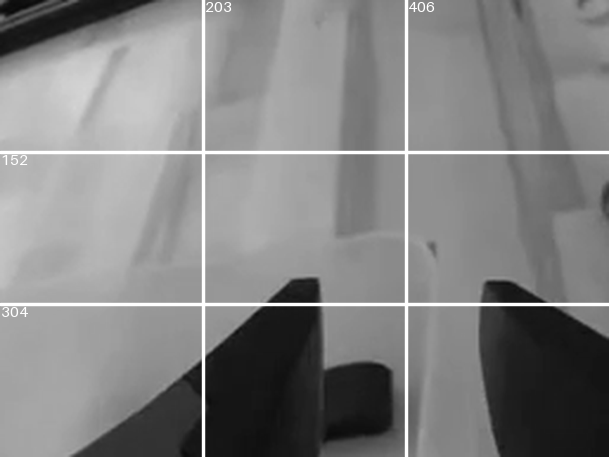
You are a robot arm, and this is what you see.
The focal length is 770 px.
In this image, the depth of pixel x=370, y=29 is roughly 15.9 inches.
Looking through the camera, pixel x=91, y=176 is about 16.8 inches away.
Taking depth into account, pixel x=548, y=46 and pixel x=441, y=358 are 7.8 inches apart.
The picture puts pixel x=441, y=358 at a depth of 7.6 inches.
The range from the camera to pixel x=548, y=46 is 13.2 inches.
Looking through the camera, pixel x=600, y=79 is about 12.2 inches away.
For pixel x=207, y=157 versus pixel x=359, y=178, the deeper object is pixel x=207, y=157.
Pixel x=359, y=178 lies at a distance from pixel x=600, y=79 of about 4.3 inches.
